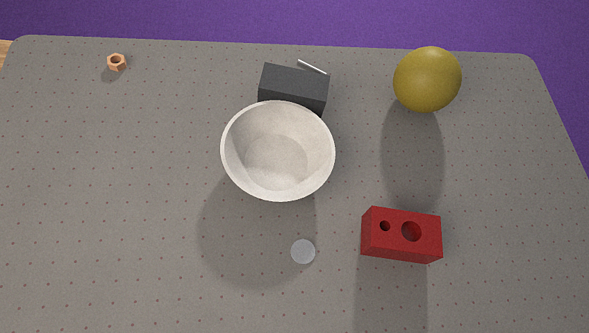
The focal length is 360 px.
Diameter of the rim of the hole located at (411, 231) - 0.7 inches
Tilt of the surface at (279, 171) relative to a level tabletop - 0 deg
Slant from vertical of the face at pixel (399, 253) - 2 deg
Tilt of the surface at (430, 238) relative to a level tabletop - 0 deg
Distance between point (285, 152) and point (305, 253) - 3.9 inches
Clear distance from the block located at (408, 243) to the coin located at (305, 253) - 1.6 inches
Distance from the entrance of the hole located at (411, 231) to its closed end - 0.4 inches
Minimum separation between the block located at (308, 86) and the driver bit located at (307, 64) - 1.2 inches
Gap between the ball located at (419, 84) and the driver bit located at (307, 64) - 2.8 inches
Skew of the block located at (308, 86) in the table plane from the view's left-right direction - 9 deg
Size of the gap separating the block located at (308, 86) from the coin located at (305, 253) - 4.8 inches
